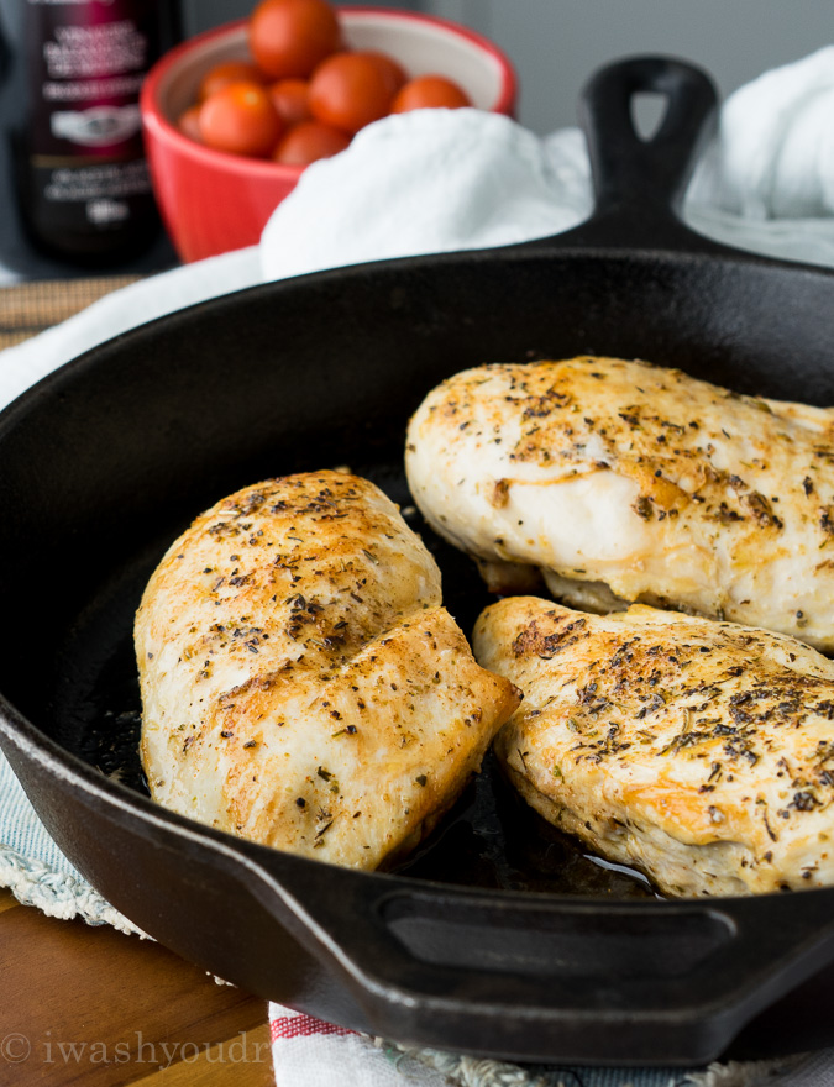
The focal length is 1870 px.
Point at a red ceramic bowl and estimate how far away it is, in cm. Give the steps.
Location: (260, 185)
Edge pixels: (152, 178), (475, 33)
Span in pixels = sqrt((475 - 152)^2 + (178 - 33)^2) = 354 px
True span: about 14.2 cm
Distance = focal length * true span / span in pixels = 1870 * 14.2 / 354 = 75.0 cm
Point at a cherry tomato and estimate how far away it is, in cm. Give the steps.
Location: (350, 92)
Edge pixels: (310, 100), (389, 82)
Span in pixels = sqrt((389 - 310)^2 + (100 - 82)^2) = 81 px
True span: about 3.2 cm
Distance = focal length * true span / span in pixels = 1870 * 3.2 / 81 = 73.9 cm
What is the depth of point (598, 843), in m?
0.47
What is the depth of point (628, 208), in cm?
60.8
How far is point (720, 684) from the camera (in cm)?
46.8
